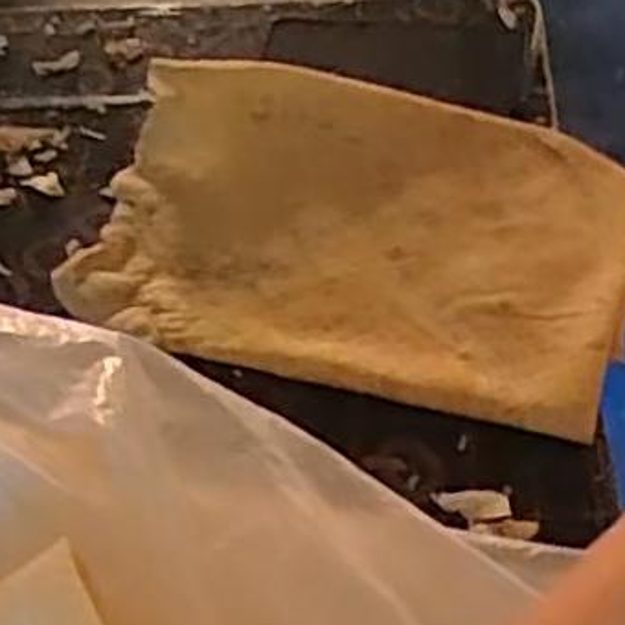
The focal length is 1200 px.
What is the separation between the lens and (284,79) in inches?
26.01

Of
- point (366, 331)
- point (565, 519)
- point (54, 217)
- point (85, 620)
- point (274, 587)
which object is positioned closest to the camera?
point (85, 620)

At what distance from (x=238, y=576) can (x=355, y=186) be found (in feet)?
0.921

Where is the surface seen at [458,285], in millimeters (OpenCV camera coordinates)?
(71, -13, 578)

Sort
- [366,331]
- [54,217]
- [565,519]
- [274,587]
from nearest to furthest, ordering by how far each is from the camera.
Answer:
[274,587]
[565,519]
[366,331]
[54,217]

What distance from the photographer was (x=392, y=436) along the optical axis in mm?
532

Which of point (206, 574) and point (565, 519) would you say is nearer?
point (206, 574)

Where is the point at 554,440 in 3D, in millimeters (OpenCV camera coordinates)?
(105, 55, 522)

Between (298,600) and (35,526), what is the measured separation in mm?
85

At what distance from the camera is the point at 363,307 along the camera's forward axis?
57.9 centimetres

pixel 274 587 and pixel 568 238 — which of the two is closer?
pixel 274 587

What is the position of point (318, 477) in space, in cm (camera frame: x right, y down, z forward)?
(0.2, 5.6, 41.4)

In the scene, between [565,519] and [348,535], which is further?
[565,519]

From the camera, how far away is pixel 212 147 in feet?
2.125

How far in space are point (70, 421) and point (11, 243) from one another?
0.854 feet

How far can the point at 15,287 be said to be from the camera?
2.021 feet

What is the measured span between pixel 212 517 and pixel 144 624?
4.3 cm

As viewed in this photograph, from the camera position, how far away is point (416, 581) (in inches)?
15.62

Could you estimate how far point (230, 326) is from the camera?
1.866 feet

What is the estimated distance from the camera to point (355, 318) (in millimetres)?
575

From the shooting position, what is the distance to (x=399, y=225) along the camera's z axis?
606 millimetres

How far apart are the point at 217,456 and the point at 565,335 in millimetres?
209

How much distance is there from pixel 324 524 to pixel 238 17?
411mm
